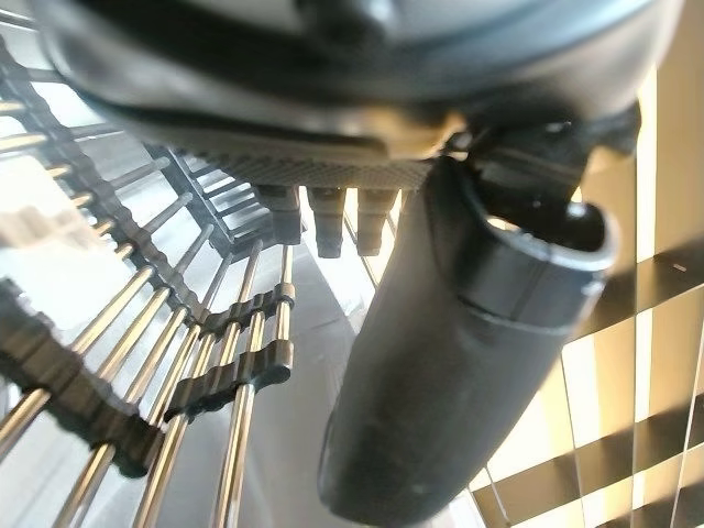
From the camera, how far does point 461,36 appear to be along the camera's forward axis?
4.2cm

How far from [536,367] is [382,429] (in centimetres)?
3.0

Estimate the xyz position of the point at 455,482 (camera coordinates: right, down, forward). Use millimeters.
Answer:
(18, 41, 68)

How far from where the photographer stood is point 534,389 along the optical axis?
0.06m

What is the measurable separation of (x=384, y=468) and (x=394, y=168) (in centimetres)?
6.1

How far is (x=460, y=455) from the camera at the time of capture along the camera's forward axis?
63mm

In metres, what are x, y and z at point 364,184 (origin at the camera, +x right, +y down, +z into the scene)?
(-0.001, -0.022, 0.077)

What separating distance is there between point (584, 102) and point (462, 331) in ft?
0.12

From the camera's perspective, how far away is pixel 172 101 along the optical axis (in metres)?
0.05

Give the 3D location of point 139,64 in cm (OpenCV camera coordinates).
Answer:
(-3.0, -2.9, 4.5)

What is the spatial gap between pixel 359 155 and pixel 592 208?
41 millimetres

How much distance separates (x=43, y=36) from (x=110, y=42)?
0.01m

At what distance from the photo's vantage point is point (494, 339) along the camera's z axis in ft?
0.16

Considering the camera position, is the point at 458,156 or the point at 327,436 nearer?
the point at 458,156

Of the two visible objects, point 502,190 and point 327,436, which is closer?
point 502,190

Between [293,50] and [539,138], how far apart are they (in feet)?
0.12

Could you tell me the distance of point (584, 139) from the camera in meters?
0.05

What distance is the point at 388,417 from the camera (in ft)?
0.20

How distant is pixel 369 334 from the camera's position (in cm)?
6.3

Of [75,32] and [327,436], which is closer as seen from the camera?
[75,32]

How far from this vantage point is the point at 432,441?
0.06 metres
